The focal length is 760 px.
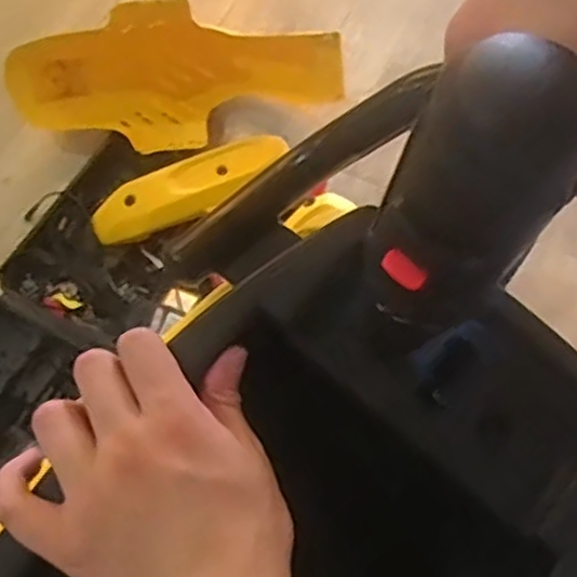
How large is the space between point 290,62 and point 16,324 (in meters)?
0.536

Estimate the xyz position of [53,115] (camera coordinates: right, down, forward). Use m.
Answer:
(-0.359, -0.265, 1.171)

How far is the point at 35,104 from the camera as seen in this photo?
1.155 meters

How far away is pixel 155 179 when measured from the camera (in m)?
1.075

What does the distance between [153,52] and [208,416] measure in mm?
997

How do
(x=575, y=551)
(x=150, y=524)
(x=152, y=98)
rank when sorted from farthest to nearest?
(x=152, y=98), (x=575, y=551), (x=150, y=524)

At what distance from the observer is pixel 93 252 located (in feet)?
3.597

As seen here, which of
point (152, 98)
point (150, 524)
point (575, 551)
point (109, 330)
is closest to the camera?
point (150, 524)

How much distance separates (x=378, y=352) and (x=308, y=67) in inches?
31.13

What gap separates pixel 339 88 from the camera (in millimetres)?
1052

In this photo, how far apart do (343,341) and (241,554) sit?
0.111m

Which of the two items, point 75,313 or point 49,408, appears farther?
point 75,313

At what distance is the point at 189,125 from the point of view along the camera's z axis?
114.5 cm

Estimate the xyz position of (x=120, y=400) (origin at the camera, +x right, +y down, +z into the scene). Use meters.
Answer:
(-0.073, 0.049, 0.332)

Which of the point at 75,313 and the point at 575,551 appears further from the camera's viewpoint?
the point at 75,313

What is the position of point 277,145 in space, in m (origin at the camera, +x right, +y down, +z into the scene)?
(-0.016, -0.205, 1.083)

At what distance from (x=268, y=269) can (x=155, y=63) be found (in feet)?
3.113

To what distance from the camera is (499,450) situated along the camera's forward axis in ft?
1.216

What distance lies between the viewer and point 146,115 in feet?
3.936

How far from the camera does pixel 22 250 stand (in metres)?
1.091

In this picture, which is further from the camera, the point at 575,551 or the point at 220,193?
the point at 220,193

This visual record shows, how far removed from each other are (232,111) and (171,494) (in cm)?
99.2

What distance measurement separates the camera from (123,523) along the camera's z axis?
31.3 centimetres
